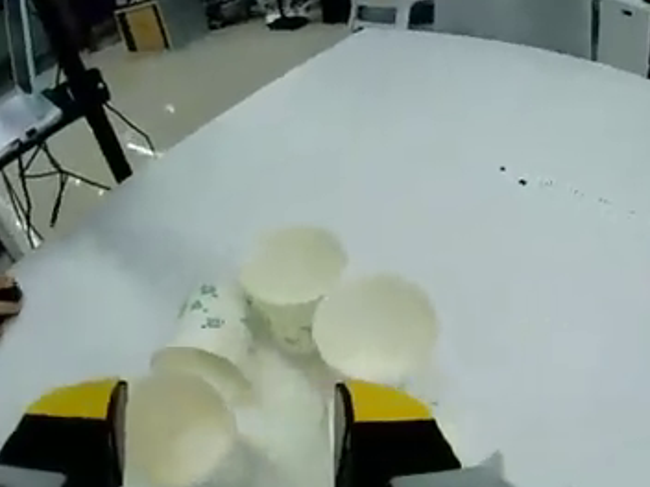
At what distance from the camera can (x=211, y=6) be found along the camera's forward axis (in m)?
3.931

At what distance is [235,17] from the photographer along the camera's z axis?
4077 millimetres

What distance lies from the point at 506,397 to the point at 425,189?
254 millimetres

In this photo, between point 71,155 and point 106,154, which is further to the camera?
point 71,155

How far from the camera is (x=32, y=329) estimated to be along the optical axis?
32.4 centimetres

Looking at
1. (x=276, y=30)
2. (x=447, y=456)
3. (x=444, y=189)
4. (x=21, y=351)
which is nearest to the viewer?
(x=447, y=456)

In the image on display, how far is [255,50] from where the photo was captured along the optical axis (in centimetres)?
319.8

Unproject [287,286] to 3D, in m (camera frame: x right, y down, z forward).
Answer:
(-0.024, 0.028, 0.249)

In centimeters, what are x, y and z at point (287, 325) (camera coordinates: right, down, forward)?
(-2.4, 5.6, 26.0)

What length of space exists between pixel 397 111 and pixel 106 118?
483 millimetres

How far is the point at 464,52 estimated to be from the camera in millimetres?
775

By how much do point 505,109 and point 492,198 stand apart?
243 millimetres

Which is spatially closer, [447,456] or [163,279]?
[447,456]

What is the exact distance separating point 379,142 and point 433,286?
0.253 m

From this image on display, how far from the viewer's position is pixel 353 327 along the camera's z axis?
0.733 ft

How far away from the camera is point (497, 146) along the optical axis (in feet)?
1.598

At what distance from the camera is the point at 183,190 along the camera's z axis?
487mm

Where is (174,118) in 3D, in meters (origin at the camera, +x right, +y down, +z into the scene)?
(-0.964, -0.813, 2.298)

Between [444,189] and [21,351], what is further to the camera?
[444,189]

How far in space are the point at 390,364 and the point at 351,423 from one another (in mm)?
117

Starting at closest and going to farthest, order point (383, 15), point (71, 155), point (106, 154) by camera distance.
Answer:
point (106, 154)
point (383, 15)
point (71, 155)

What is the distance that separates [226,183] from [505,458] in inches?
17.21

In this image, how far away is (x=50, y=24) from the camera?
38.5 centimetres
